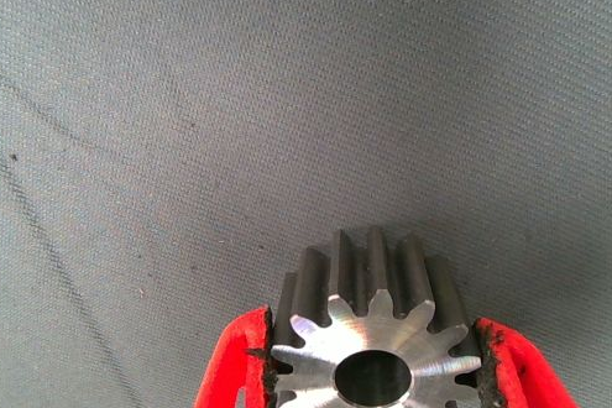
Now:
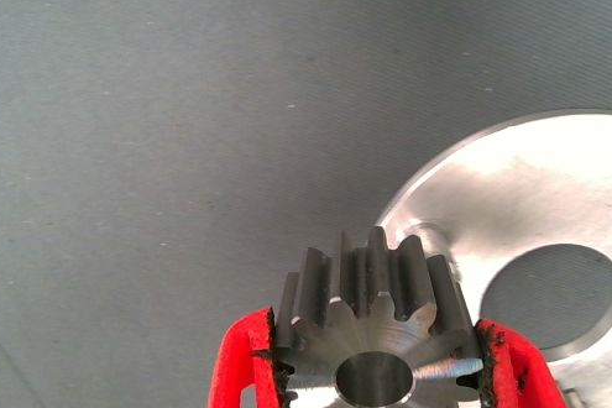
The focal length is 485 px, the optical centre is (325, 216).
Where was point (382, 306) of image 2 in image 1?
moved
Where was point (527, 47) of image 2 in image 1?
out of view
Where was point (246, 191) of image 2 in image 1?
[597, 217]
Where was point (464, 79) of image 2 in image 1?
out of view
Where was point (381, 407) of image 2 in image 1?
moved
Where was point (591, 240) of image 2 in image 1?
out of view
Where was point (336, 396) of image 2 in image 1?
moved
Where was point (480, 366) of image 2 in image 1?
on the gripper
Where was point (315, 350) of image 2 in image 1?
moved
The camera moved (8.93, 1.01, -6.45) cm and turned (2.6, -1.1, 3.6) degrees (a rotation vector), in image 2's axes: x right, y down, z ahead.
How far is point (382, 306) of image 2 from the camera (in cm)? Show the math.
Match in image 1: it moved, so can't triangulate
Estimated depth ≈ 8.3 cm
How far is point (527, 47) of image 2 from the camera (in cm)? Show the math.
Match in image 1: out of view, so can't triangulate
Estimated depth ≈ 14.7 cm
